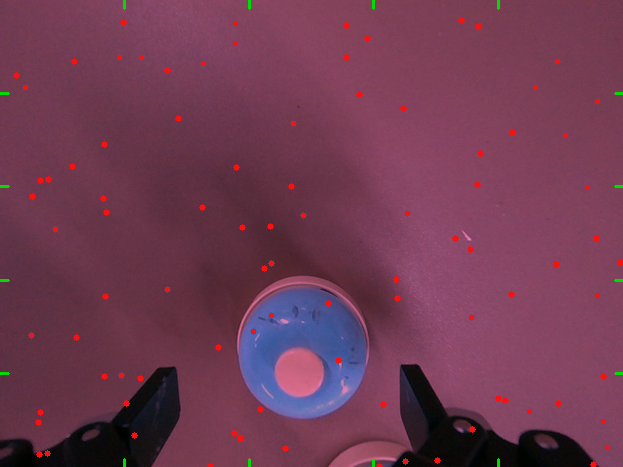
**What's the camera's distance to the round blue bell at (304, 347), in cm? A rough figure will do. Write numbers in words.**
Fifteen centimetres.

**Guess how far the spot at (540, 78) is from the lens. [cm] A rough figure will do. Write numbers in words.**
Eighteen centimetres.

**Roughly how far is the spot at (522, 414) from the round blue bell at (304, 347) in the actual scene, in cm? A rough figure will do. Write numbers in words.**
Thirteen centimetres.

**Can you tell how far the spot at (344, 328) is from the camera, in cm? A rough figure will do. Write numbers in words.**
Sixteen centimetres.

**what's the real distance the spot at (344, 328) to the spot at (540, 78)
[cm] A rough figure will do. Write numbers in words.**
Fifteen centimetres.

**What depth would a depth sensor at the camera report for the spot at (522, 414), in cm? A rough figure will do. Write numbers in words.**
Nineteen centimetres.

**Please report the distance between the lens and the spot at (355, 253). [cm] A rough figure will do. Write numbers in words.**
Nineteen centimetres.

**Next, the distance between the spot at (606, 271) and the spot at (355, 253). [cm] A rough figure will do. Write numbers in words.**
Twelve centimetres.

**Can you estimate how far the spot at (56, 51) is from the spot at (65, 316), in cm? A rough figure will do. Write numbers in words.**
Thirteen centimetres.

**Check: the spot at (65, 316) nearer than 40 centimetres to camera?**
Yes.

